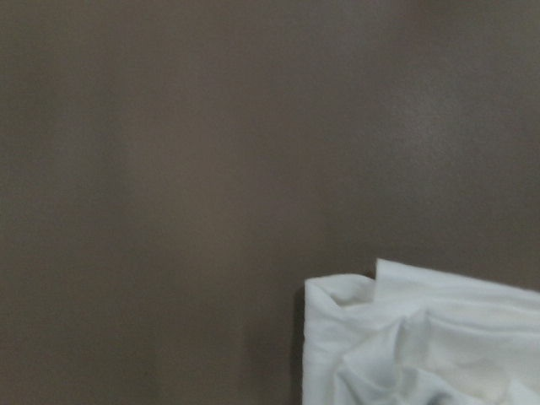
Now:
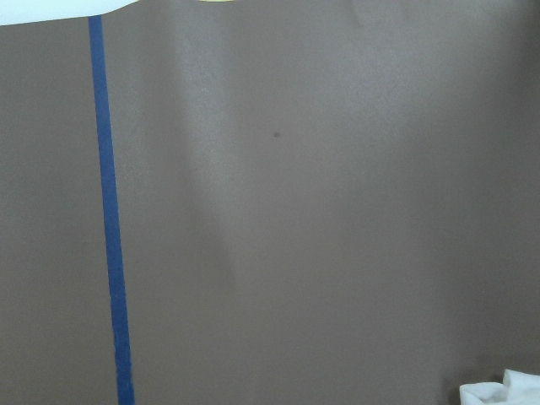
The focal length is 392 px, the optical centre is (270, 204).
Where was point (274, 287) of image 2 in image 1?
[87, 147]
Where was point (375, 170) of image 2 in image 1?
[248, 12]
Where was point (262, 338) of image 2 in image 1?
[59, 210]
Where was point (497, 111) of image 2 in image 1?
out of view
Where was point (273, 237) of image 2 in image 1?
[98, 87]
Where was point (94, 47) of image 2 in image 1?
out of view
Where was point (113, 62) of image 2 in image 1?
out of view
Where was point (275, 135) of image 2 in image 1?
out of view
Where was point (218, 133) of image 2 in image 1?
out of view
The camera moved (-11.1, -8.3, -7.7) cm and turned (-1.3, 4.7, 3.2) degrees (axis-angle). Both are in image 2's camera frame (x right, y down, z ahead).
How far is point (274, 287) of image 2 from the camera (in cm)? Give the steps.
In image 1: (87, 147)
Lens distortion: small
Corrected for the turn = (87, 147) rotated by (1.3, -4.7, -3.2) degrees = (42, 147)
Shift in x = 42 − 274 = -232 px
Pixels from centre = 42 − 270 = -228 px
Depth = (focal length × move right − pixels from centre × move ahead) / shift = (392 × (-11.1) − (-228) × (-7.7)) / (-232) = (-4351.2 − 1755.6) / (-232) = -6106.8 / (-232) = 26.3 cm
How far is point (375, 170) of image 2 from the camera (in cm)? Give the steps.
In image 1: (248, 12)
Lens distortion: small
Corrected for the turn = (248, 12) rotated by (1.3, -4.7, -3.2) degrees = (204, 1)
Shift in x = 204 − 375 = -171 px
Pixels from centre = 204 − 270 = -66 px
Depth = (focal length × move right − pixels from centre × move ahead) / shift = (392 × (-11.1) − (-66) × (-7.7)) / (-171) = (-4351.2 − 508.2) / (-171) = -4859.4 / (-171) = 28.4 cm
